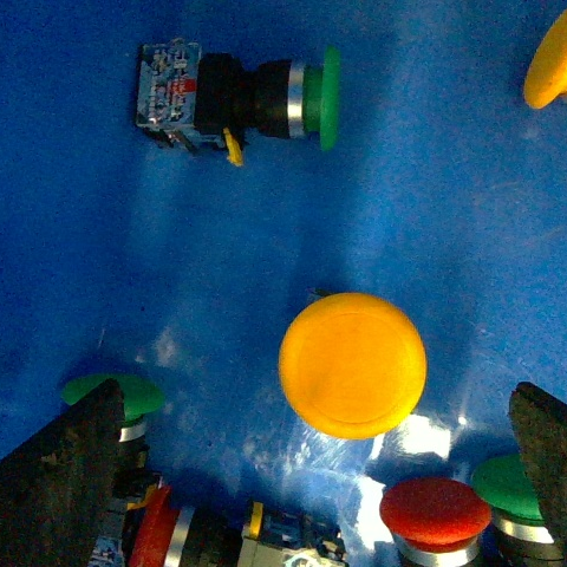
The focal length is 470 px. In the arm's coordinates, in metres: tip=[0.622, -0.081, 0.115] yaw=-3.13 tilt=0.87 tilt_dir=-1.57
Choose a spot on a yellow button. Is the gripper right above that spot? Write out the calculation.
Yellow button: pixel (351, 366)
Spot straight below the gripper: (300, 397)
Error right in the picture ~ 0.012 m
Error up in the picture ~ 0.007 m
Picture right, in the arm's axes = (cos(yaw), sin(yaw)) = (cos(-3.13), sin(-3.13)) = (-1.000, -0.012)
Picture up, in the arm's axes = (-sin(yaw), cos(yaw)) = (0.012, -1.000)
Move = error right * picture right + error up * picture up = 0.012 * (-1.000, -0.012) + 0.007 * (0.012, -1.000) = (-0.012, -0.007) m
Goal = tip + move = (0.622, -0.081) + (-0.012, -0.007) = (0.610, -0.088) m
Length of the move = sqrt((-0.012)**2 + (-0.007)**2) = 0.014 m
Lined up (within 0.02 m)? 0.014 < 0.02, so yes
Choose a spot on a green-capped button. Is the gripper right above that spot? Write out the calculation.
Green-capped button: pixel (245, 96)
Spot straight below the gripper: (300, 397)
Error right in the picture ~ -0.018 m
Error up in the picture ~ 0.103 m
Picture right, in the arm's axes = (cos(yaw), sin(yaw)) = (cos(-3.13), sin(-3.13)) = (-1.000, -0.012)
Picture up, in the arm's axes = (-sin(yaw), cos(yaw)) = (0.012, -1.000)
Move = error right * picture right + error up * picture up = -0.018 * (-1.000, -0.012) + 0.103 * (0.012, -1.000) = (0.019, -0.103) m
Goal = tip + move = (0.622, -0.081) + (0.019, -0.103) = (0.641, -0.184) m
Length of the move = sqrt(0.019**2 + (-0.103)**2) = 0.105 m
Lined up (within 0.02 m)? 0.105 >= 0.02, so no
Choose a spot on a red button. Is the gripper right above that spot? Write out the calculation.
Red button: pixel (436, 510)
Spot straight below the gripper: (300, 397)
Error right in the picture ~ 0.052 m
Error up in the picture ~ -0.031 m
Picture right, in the arm's axes = (cos(yaw), sin(yaw)) = (cos(-3.13), sin(-3.13)) = (-1.000, -0.012)
Picture up, in the arm's axes = (-sin(yaw), cos(yaw)) = (0.012, -1.000)
Move = error right * picture right + error up * picture up = 0.052 * (-1.000, -0.012) + (-0.031) * (0.012, -1.000) = (-0.052, 0.030) m
Goal = tip + move = (0.622, -0.081) + (-0.052, 0.030) = (0.570, -0.051) m
Length of the move = sqrt((-0.052)**2 + 0.030**2) = 0.060 m
Lined up (within 0.02 m)? 0.060 >= 0.02, so no
